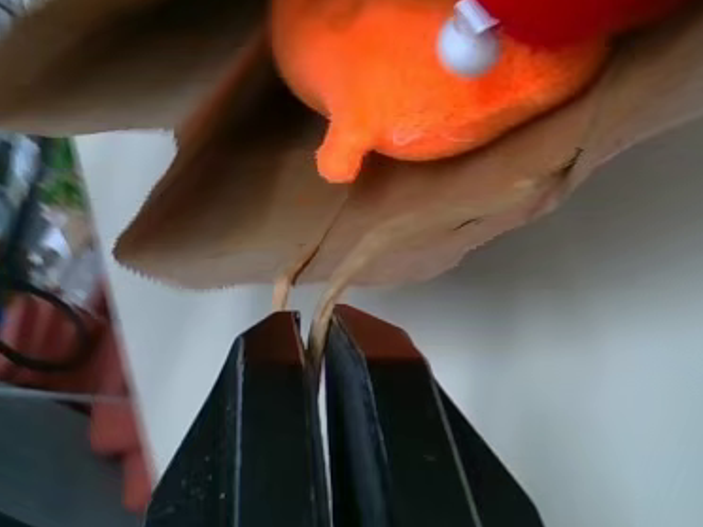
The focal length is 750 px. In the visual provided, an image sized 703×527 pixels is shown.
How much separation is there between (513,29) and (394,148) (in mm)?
32

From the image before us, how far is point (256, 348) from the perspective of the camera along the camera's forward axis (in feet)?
0.263

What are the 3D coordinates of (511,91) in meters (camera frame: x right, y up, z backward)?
(0.027, 0.030, -0.133)

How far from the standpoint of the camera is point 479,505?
0.064 metres

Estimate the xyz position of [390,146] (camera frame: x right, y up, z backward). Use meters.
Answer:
(0.007, 0.023, -0.145)

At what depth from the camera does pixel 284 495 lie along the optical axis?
6.0cm

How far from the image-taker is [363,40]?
140mm

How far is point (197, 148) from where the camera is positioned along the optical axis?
6.31 inches

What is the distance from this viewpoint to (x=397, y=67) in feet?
0.452

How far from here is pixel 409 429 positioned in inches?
2.70

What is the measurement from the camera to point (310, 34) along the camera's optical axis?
147 mm

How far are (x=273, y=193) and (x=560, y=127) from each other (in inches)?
2.45

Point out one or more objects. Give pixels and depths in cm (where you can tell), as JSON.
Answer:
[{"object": "table", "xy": [688, 374]}, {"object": "brown paper bag", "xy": [233, 186]}, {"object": "orange toy", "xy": [395, 42], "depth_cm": 13.7}, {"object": "thin tan cord handle", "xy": [324, 312]}]
